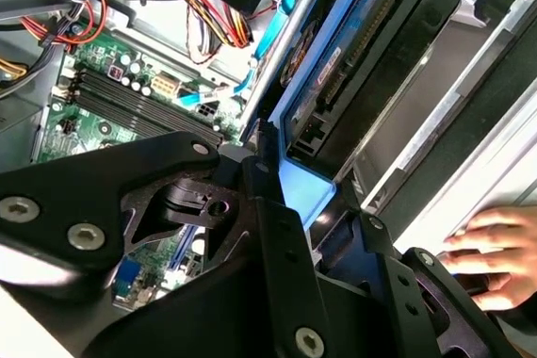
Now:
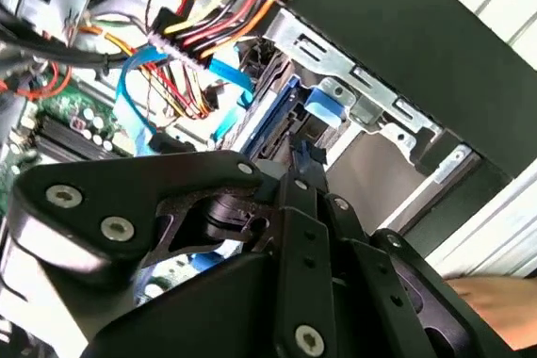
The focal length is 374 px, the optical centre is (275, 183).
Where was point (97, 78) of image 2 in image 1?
[130, 25]
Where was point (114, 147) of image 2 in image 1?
[152, 92]
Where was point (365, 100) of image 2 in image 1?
out of view
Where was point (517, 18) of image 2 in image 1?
out of view
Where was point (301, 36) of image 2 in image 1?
out of view
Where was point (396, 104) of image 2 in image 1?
out of view
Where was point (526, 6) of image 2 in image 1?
out of view
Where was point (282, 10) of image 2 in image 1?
out of view
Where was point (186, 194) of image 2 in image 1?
on the gripper
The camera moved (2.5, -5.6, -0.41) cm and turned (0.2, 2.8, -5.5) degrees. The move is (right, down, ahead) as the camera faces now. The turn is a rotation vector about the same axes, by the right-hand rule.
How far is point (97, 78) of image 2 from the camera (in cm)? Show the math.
Same point in image 1: (130, 25)
Lens distortion: small
With the camera's turn undone = (130, 25) rotated by (-0.2, -2.8, 5.5) degrees = (125, 9)
Shift in y = 9 − 78 = -69 px
Pixels from centre = 9 − 183 = -174 px
Depth = (focal length × move down − pixels from centre × move ahead) / shift = (374 × (-5.6) − (-174) × (-0.41)) / (-69) = (-2094.4 − 71.34) / (-69) = -2165.74 / (-69) = 31.4 cm
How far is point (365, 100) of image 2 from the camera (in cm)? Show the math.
Same point in image 1: out of view, so can't triangulate
Depth ≈ 16.8 cm
